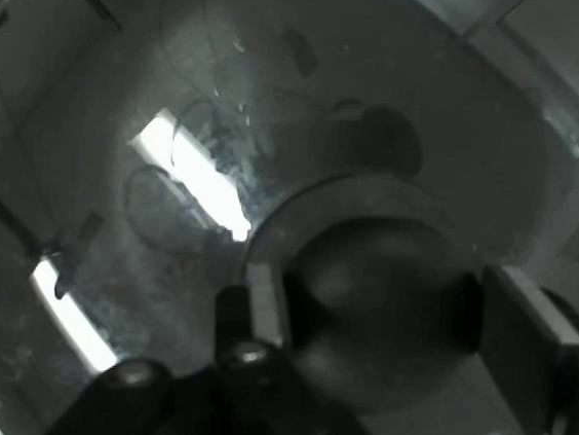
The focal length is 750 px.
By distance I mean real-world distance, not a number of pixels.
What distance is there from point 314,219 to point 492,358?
0.050 metres

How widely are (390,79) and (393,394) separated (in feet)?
0.312

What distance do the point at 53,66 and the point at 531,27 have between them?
0.139m

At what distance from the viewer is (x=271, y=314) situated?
142mm

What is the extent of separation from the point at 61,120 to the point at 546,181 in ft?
0.468

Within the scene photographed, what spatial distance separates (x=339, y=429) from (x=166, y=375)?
31 mm

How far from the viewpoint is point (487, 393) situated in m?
0.188

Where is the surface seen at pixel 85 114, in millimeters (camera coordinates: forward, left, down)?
(215, 59, -30)

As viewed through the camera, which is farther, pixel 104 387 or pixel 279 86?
pixel 279 86

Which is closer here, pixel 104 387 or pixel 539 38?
pixel 104 387

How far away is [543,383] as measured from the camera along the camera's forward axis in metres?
0.140

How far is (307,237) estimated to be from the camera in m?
0.174

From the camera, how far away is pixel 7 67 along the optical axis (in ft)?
0.686

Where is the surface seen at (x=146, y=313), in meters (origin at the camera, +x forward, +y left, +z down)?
(0.212, 0.041, 0.027)

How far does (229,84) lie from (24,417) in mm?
110

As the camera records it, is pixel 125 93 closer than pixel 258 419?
No

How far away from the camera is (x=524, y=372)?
14.9 cm

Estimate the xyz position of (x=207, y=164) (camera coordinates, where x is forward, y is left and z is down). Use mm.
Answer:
(211, 23, -15)

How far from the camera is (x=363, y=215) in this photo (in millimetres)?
177

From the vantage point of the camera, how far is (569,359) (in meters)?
0.133

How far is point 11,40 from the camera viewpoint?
20.7cm
